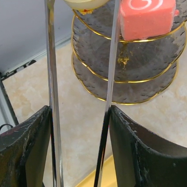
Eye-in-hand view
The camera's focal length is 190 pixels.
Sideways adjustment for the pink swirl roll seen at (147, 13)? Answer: Measured sideways from the fingers, the position of the pink swirl roll seen at (147, 13) is 6.7cm to the right.
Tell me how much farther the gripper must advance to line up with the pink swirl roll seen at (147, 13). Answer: The forward offset of the pink swirl roll seen at (147, 13) from the gripper's fingertips along the gripper's axis is 9.6cm.
